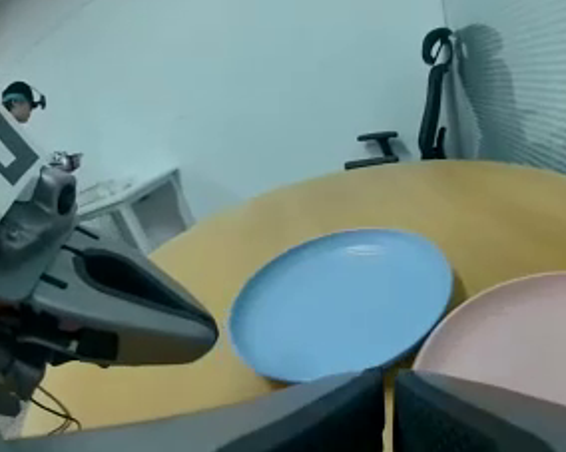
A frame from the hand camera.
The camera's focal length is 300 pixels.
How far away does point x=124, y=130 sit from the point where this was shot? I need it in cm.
Roughly 229.3 cm from the viewpoint.
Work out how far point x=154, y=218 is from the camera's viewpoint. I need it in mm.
The depth is 2445 mm.
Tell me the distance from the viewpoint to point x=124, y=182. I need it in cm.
Estimated at 221.4 cm.
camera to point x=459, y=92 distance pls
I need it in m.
Looks like 1.320 m.
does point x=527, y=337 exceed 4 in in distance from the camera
yes
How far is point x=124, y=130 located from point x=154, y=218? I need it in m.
0.700 m or so.
